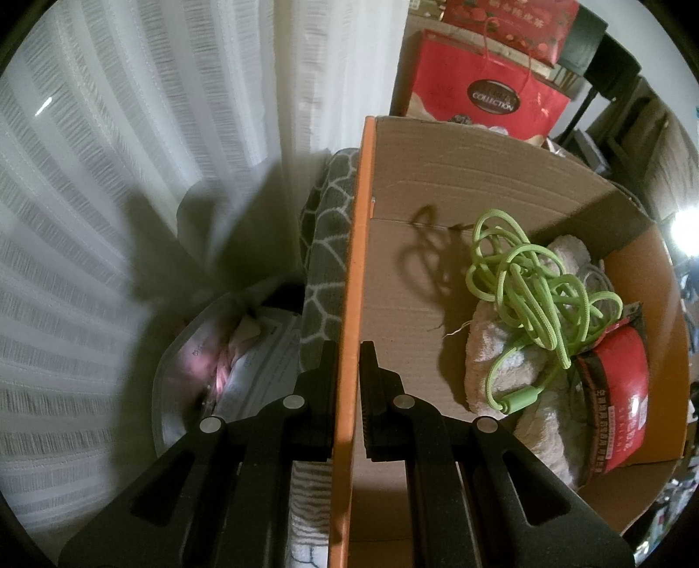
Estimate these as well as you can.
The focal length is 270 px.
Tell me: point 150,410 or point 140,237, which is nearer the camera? point 140,237
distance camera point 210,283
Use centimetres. 31.9
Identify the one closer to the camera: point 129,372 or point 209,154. point 209,154
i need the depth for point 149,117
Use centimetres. 12.8
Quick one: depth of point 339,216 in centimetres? 20.8
